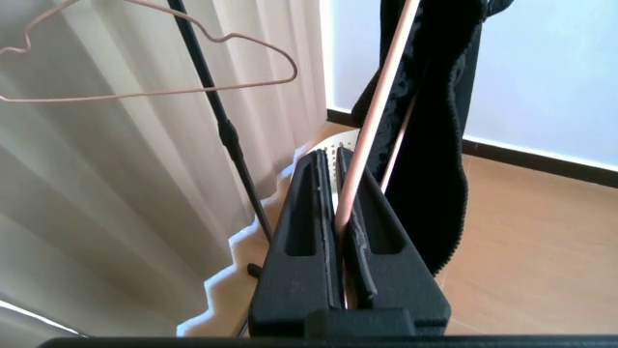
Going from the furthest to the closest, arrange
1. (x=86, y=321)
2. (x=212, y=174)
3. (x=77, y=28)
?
1. (x=212, y=174)
2. (x=86, y=321)
3. (x=77, y=28)

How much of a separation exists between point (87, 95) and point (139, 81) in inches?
4.46

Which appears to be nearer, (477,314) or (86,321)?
(86,321)

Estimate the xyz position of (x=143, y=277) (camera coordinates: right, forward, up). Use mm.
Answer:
(-448, 866, -288)

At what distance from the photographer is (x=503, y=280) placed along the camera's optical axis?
1091mm

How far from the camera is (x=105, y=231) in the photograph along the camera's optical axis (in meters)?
0.71

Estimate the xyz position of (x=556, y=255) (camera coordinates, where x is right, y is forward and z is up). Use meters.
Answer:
(0.918, 1.121, -0.296)

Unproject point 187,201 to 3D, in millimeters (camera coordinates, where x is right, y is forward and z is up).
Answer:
(-347, 931, -81)

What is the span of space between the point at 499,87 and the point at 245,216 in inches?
45.93

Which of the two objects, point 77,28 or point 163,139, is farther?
point 163,139

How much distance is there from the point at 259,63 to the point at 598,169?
4.727 ft

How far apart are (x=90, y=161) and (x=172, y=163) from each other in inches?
8.56

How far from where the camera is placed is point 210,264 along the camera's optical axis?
3.789ft

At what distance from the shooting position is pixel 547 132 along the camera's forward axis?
131.0 centimetres

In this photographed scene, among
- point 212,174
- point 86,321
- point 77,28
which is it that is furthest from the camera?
point 212,174

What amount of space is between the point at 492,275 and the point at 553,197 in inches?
18.83

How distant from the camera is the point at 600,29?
3.269 ft

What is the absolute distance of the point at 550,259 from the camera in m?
1.12

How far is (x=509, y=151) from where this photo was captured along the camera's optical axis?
140.7 centimetres

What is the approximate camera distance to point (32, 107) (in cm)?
51.1

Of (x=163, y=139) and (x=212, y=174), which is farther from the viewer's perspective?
(x=212, y=174)

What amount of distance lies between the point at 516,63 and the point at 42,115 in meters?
1.44

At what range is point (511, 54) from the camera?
1159 mm
